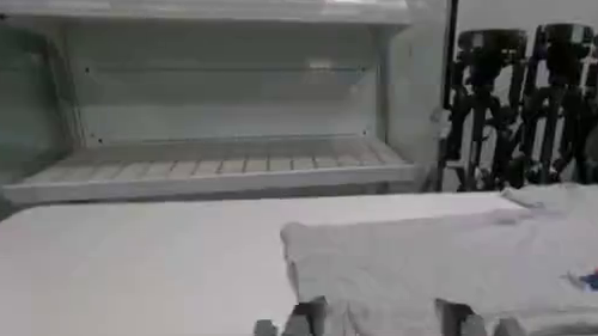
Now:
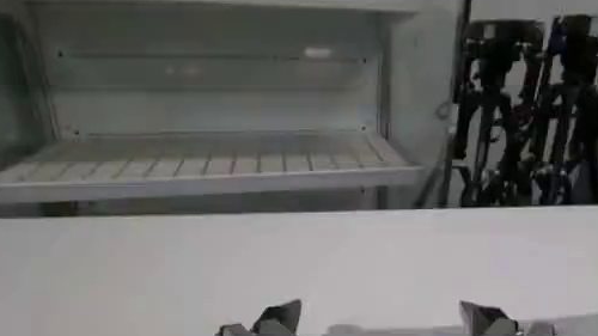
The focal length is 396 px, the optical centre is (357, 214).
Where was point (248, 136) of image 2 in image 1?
[257, 141]
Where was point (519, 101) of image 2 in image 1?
[507, 102]
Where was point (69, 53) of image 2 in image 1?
[95, 68]
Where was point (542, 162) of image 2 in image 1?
[532, 160]
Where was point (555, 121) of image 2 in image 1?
[543, 121]
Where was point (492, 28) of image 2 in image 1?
[480, 37]
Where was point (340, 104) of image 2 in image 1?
[342, 110]
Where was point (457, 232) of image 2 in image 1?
[444, 209]
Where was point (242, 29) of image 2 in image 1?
[251, 43]
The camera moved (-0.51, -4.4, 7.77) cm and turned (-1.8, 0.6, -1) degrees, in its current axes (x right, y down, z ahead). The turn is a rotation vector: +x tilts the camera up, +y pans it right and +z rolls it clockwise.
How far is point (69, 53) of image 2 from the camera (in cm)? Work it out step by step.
Match in image 1: (95, 68)
Lens distortion: small
Without the rotation = (95, 68) rotated by (1.8, -0.6, 1) degrees = (88, 48)
Shift in x = 88 − 69 = 19 px
Pixels from centre = 88 − 357 = -269 px
Depth = (focal length × move right − pixels from centre × move ahead) ÷ shift = (396 × (-0.51) − (-269) × 7.77) ÷ 19 = (-201.96 − (-2090.13)) ÷ 19 = 1888.17 ÷ 19 = 99.4 cm
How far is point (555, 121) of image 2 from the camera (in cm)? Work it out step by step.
Match in image 1: (543, 121)
Lens distortion: small
Without the rotation = (543, 121) rotated by (1.8, -0.6, 1) degrees = (541, 112)
Shift in x = 541 − 555 = -14 px
Pixels from centre = 541 − 357 = 184 px
Depth = (focal length × move right − pixels from centre × move ahead) ÷ shift = (396 × (-0.51) − 184 × 7.77) ÷ (-14) = (-201.96 − 1429.68) ÷ (-14) = -1631.64 ÷ (-14) = 116.5 cm
